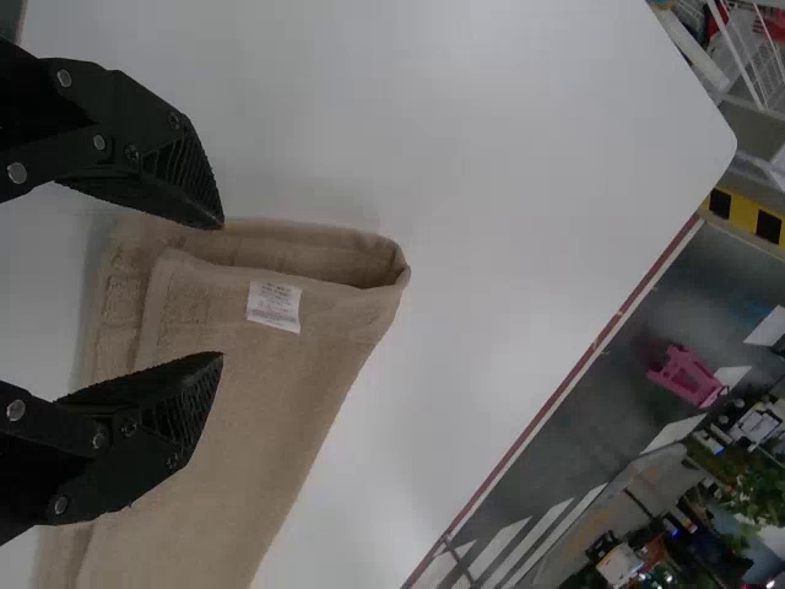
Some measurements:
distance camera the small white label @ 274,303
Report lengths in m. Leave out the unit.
0.26
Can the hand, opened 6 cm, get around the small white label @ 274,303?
Yes.
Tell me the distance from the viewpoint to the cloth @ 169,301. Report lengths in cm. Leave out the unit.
25
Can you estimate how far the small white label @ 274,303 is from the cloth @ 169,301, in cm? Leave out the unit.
5
